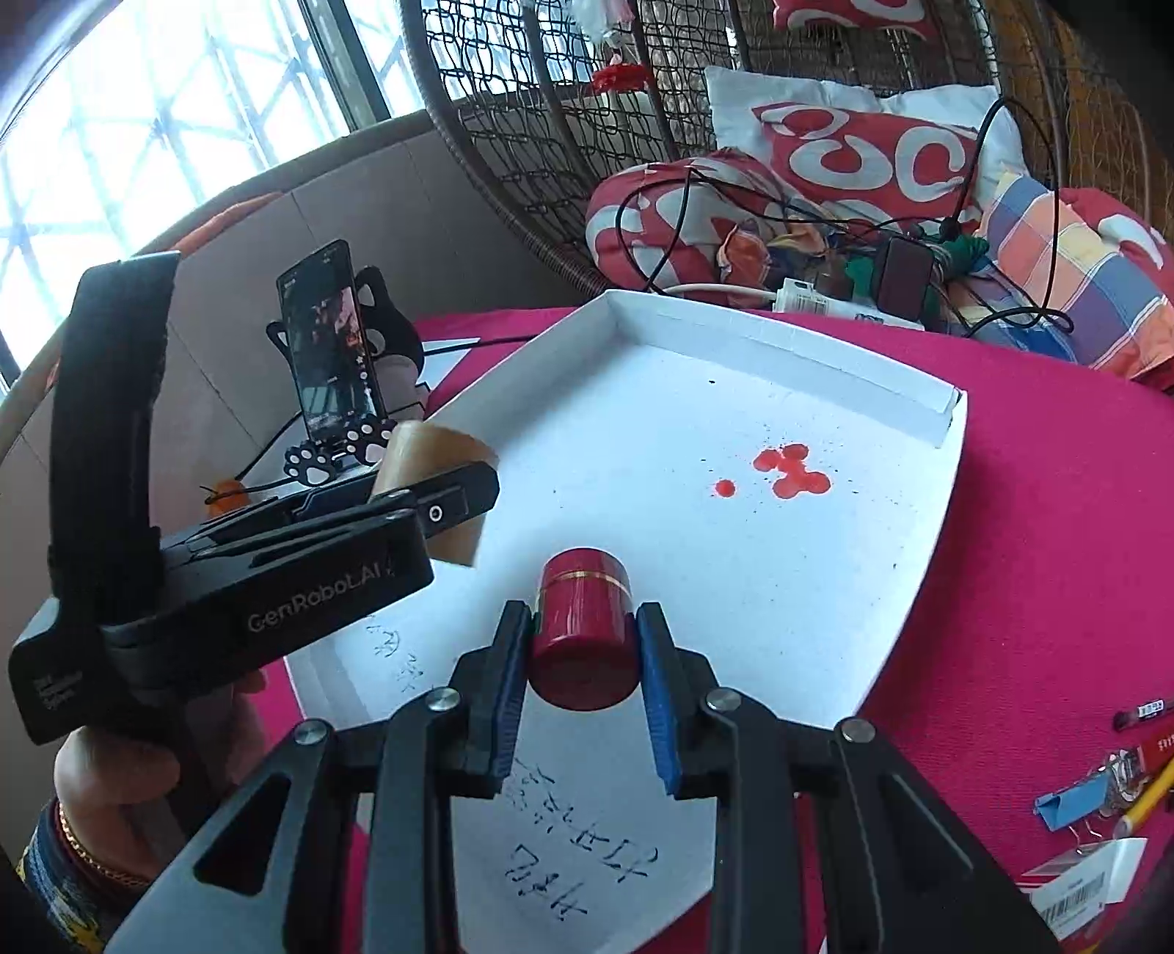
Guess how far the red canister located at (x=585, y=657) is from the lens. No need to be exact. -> 10 cm
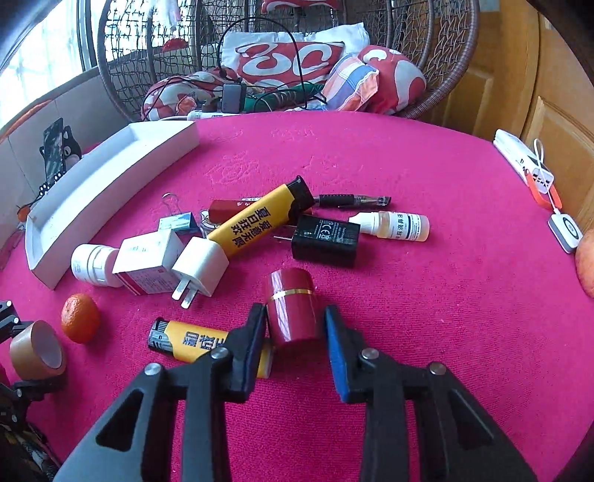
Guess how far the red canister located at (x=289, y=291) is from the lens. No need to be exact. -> 11 cm
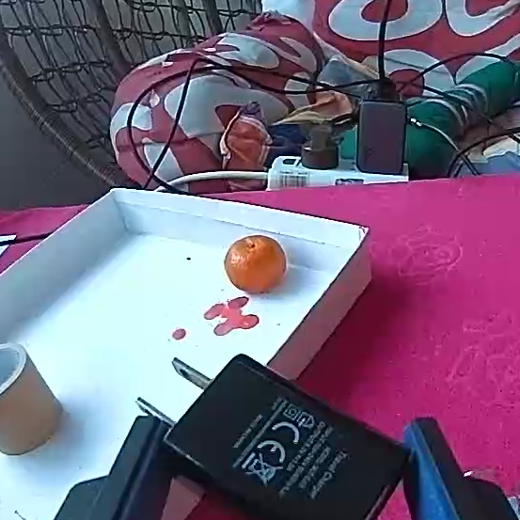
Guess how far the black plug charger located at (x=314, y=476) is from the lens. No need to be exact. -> 11 cm
